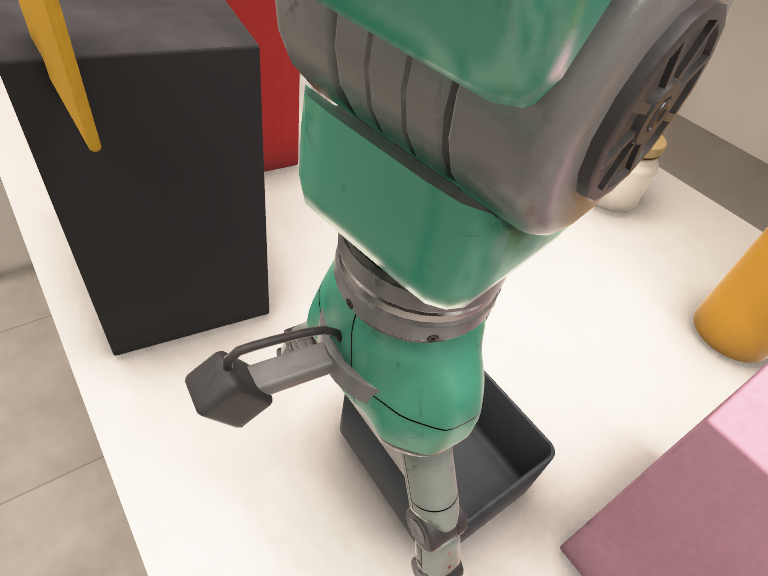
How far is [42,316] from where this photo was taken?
1339 millimetres

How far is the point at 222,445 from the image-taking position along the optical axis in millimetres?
382

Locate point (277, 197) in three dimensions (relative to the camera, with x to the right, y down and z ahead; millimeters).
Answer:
(-121, -102, 590)

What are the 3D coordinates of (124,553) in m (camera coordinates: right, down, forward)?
(-0.497, 0.508, 0.997)

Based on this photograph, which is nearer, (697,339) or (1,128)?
(697,339)

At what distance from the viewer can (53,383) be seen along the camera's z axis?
1217 millimetres

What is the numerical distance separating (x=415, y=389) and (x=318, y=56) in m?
0.11

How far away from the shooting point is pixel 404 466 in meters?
0.22

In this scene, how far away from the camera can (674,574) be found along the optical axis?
0.930ft

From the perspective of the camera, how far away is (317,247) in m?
0.54

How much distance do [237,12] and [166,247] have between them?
25.2cm

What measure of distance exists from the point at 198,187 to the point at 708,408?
1.526 feet

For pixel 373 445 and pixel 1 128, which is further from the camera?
pixel 1 128

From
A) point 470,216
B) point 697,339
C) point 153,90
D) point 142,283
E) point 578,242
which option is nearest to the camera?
point 470,216

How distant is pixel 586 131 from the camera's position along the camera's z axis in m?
0.09

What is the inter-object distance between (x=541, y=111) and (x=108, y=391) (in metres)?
0.41

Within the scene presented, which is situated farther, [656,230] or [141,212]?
[656,230]

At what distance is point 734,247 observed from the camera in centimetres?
64.3

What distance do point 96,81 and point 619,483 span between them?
1.455 ft

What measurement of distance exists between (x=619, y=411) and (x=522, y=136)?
42.2cm

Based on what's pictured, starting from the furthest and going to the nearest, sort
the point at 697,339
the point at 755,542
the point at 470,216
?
the point at 697,339
the point at 755,542
the point at 470,216

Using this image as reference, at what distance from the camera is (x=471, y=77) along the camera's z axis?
3.28 inches

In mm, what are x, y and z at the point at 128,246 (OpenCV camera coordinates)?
(-174, -28, 354)
